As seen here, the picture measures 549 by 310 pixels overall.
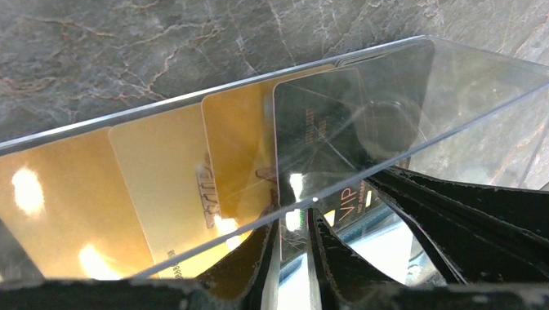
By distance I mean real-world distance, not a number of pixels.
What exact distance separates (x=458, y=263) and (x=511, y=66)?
0.552 feet

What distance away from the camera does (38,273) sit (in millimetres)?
111

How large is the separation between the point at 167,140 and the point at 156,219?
0.094 ft

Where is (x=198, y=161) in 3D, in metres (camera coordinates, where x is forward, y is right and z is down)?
(0.125, -0.026, 0.003)

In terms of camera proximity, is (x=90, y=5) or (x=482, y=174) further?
(x=482, y=174)

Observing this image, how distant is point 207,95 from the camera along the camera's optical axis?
0.119 metres

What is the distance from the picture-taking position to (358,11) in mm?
135

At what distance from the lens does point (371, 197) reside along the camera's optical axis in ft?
0.613

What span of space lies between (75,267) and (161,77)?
67 millimetres

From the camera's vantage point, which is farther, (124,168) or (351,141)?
(351,141)

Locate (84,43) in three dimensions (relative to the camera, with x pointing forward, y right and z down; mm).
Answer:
(95, -48, -28)

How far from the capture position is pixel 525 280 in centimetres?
8.9

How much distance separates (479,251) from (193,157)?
0.321ft

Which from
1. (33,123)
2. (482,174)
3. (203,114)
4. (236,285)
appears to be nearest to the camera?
(236,285)

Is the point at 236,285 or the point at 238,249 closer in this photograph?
the point at 236,285

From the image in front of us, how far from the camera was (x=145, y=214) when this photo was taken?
0.122 m

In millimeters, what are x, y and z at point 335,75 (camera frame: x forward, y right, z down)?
(143, 25, -32)

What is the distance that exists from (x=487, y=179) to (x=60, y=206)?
30.5 centimetres

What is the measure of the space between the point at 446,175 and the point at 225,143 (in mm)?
181

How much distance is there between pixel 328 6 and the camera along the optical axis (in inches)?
5.00

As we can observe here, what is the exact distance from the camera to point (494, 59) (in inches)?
7.93

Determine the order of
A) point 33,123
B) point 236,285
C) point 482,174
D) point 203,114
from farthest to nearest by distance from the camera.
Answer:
1. point 482,174
2. point 203,114
3. point 33,123
4. point 236,285

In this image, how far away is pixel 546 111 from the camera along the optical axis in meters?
0.289
